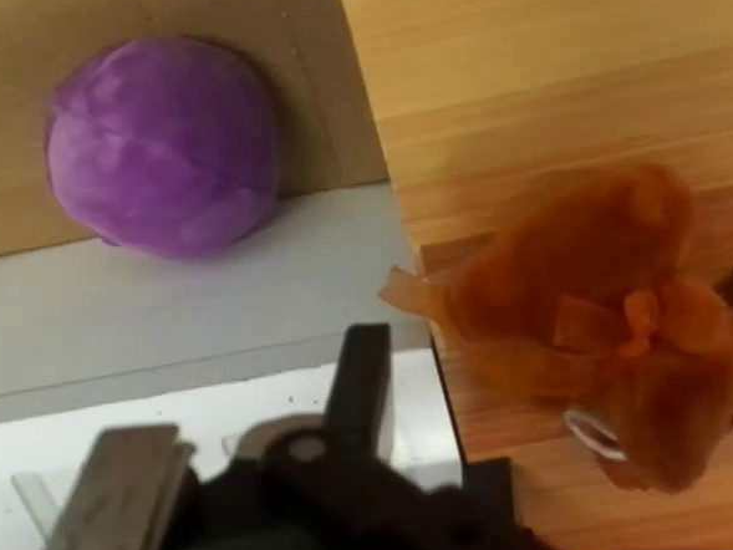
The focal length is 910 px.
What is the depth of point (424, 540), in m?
0.09
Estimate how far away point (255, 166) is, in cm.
26.6
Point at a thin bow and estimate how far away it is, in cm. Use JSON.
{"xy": [640, 321], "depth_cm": 17.7}
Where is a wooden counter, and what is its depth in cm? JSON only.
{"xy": [704, 44], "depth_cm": 18.4}
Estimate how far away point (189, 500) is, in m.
0.11
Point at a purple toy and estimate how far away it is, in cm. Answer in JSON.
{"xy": [167, 144], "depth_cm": 24.7}
